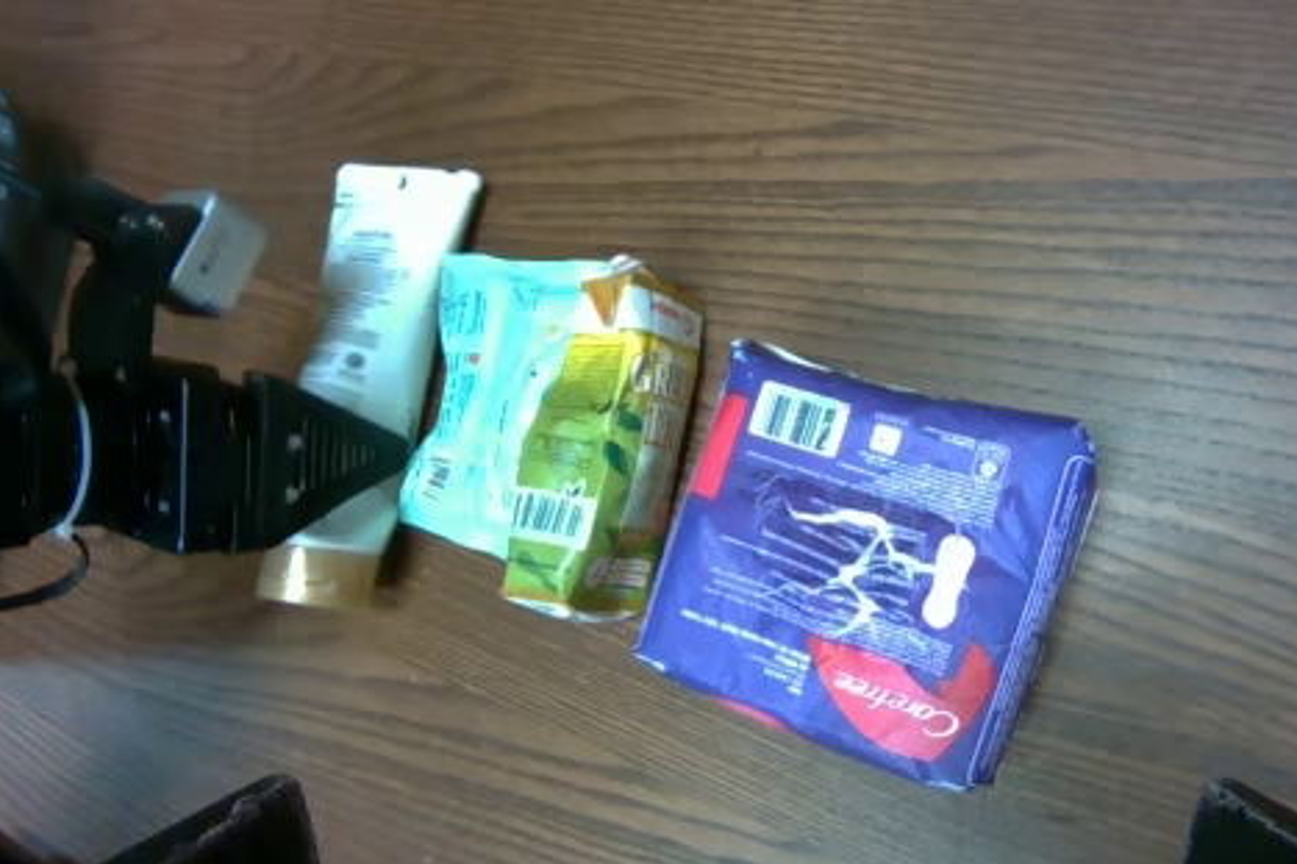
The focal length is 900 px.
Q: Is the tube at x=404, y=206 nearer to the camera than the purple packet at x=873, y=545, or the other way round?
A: the purple packet
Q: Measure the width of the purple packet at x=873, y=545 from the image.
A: Best guess: 125mm.
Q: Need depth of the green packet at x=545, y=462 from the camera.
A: Roughly 344mm.
